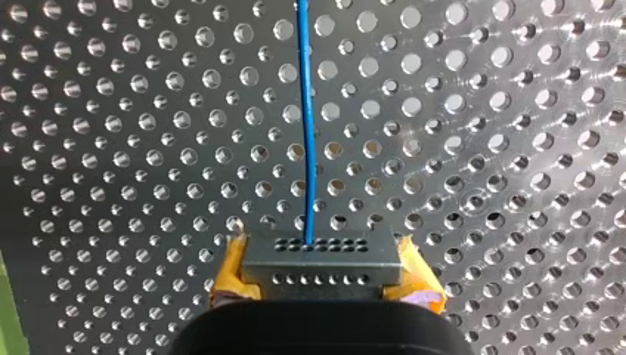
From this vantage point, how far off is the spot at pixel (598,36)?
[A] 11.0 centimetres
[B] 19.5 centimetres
B
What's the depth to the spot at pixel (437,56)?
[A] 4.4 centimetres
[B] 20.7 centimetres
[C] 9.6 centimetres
B
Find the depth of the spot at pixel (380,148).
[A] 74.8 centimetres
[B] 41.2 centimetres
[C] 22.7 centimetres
C
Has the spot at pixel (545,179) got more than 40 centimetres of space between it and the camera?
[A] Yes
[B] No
B
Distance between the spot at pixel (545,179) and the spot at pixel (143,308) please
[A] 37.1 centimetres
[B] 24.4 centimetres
B
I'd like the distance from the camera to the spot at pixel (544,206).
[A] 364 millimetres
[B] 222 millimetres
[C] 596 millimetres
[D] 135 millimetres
B
